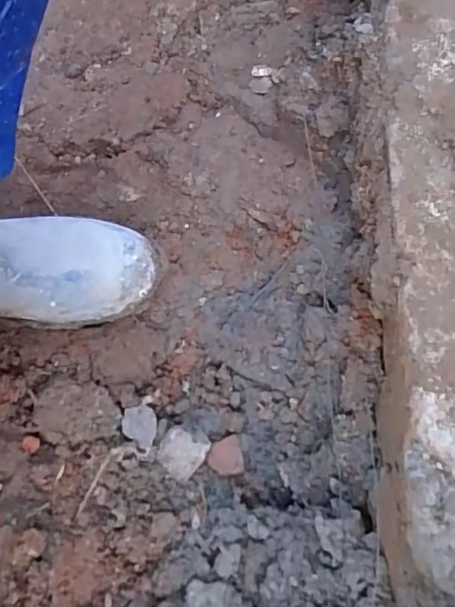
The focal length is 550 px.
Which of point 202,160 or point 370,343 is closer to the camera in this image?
point 370,343

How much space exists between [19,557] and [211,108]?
43.5 cm

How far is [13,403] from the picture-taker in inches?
20.11

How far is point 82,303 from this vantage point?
488mm

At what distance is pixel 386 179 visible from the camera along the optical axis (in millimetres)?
436

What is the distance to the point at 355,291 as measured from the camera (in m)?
0.49

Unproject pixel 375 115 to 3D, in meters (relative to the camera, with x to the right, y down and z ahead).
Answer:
(0.132, -0.171, 0.462)

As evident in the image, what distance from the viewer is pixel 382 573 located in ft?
1.43

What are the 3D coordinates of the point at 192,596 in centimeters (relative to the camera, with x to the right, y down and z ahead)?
(-2.6, 19.5, 46.0)

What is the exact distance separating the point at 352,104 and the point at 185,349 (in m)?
0.29

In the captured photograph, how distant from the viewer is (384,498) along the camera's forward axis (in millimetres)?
436

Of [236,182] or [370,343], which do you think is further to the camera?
[236,182]

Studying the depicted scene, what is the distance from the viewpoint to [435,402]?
1.284 ft

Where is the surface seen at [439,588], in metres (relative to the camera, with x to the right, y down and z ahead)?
(0.123, 0.155, 0.377)

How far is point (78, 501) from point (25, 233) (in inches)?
8.91

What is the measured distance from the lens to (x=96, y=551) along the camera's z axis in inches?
18.72

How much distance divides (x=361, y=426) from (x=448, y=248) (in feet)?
0.53

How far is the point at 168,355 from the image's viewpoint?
1.781 feet

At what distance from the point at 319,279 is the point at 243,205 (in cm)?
10.4

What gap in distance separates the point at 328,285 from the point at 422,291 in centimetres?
13.9
